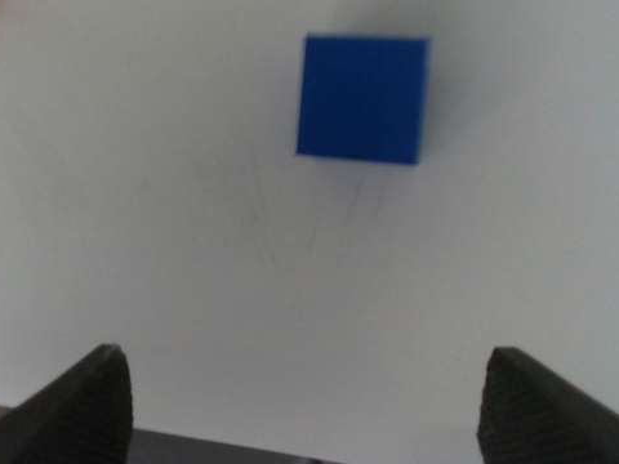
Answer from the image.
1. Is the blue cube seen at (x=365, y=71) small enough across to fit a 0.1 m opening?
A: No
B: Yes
B
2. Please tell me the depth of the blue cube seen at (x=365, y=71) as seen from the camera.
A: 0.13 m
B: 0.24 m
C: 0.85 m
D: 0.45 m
B
